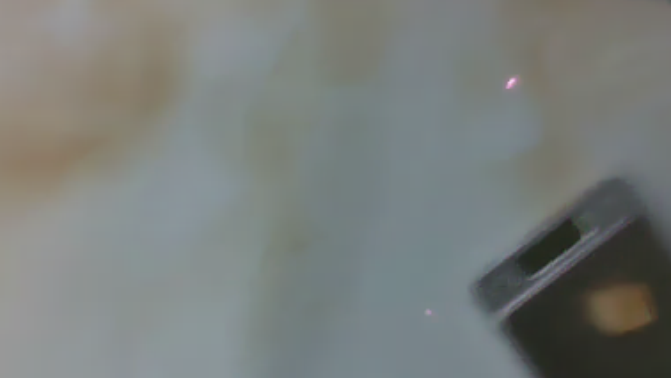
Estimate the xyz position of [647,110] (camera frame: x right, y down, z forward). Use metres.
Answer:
(0.180, -0.045, 0.469)

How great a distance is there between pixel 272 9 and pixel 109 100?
0.104 m

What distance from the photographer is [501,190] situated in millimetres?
463

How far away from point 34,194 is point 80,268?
48 mm

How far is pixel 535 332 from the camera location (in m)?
0.452

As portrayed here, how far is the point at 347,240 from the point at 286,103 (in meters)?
0.085

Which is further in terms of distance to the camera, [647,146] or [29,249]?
[647,146]

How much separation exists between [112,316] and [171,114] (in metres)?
0.118

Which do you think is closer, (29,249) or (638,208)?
(29,249)

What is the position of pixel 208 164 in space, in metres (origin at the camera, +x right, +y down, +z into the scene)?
(-0.071, -0.014, 0.449)

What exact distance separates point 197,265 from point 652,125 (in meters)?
0.273

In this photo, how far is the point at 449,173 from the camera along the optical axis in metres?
0.461

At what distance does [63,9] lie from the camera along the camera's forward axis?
1.445 feet

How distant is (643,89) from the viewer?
469mm

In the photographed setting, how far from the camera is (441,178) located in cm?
46.0

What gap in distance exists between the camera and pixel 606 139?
1.535 feet

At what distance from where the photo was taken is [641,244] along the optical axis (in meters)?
0.459

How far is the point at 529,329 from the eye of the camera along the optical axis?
451 millimetres

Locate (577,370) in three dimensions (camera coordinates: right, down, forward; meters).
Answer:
(0.136, 0.102, 0.455)

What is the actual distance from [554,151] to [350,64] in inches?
5.04
